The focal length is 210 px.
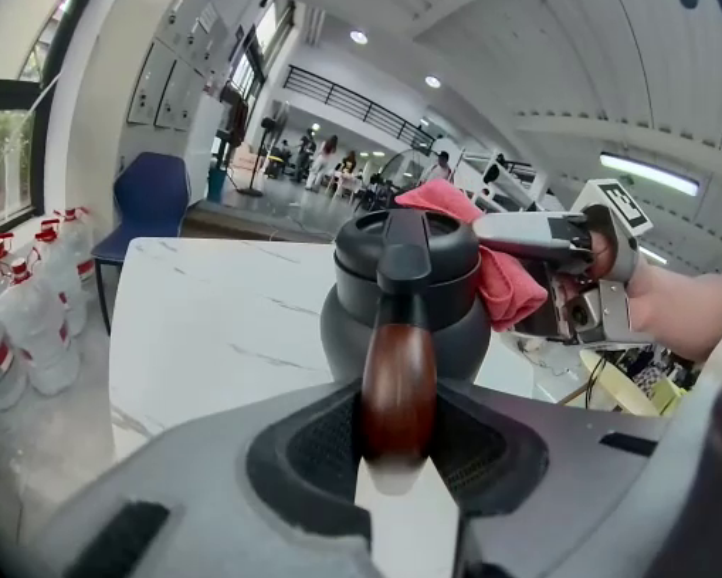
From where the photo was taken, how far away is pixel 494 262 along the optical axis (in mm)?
136

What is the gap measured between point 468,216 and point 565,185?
5001 millimetres

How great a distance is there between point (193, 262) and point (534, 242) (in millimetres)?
509

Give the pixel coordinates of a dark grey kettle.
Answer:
(402,310)

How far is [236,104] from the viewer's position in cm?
232.5

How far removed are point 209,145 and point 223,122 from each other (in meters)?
1.264

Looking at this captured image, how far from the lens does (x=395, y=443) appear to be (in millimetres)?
74

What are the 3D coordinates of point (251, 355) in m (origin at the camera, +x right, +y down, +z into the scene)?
(-0.139, 0.085, 0.259)

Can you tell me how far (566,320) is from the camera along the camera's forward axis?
0.133 meters

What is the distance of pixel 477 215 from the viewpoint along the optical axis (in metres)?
0.153

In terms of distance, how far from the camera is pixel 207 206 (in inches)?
77.90

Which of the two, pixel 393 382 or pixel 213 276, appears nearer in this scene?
pixel 393 382

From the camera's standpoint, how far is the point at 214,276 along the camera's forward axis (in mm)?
359

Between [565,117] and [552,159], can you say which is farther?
[552,159]

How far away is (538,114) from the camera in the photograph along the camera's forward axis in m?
1.719

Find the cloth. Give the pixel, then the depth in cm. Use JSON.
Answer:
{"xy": [492, 267], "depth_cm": 13.6}

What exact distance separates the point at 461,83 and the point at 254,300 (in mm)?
3281

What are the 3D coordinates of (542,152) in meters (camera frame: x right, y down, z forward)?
(3.053, -2.329, 2.450)
